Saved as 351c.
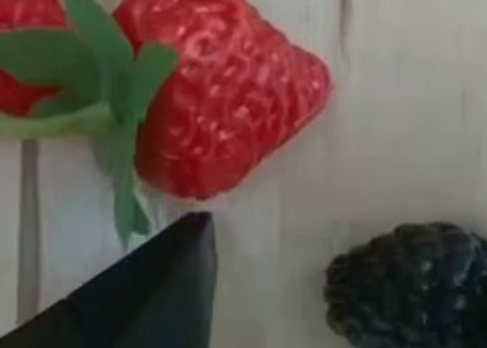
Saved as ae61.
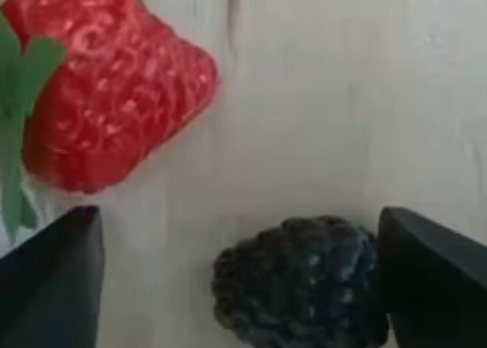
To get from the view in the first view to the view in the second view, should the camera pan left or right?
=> right
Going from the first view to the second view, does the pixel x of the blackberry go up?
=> no
